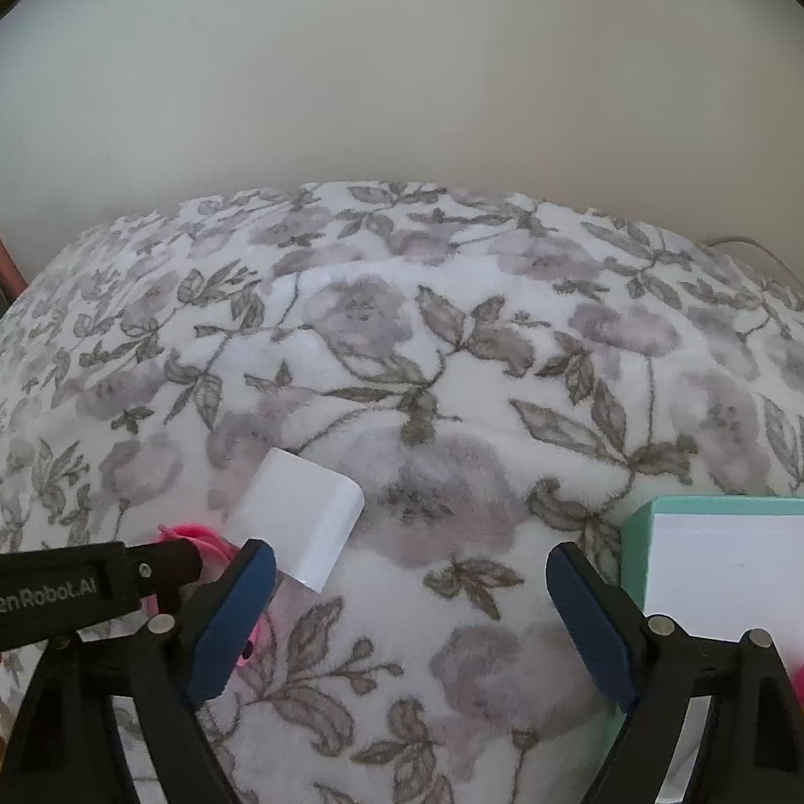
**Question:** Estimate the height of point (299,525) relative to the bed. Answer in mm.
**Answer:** Approximately 28 mm.

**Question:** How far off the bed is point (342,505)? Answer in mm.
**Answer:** Approximately 23 mm.

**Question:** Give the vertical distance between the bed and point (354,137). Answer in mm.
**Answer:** Approximately 40 mm.

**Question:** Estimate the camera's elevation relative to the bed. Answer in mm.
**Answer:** Approximately 149 mm.

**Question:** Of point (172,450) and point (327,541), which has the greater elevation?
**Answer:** Point (327,541).

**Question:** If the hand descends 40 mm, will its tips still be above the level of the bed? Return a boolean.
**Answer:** False.

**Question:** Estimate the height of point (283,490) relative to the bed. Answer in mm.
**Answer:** Approximately 31 mm.

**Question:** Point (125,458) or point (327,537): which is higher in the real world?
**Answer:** Point (327,537).

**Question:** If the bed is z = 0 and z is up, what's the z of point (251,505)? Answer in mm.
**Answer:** Approximately 31 mm.

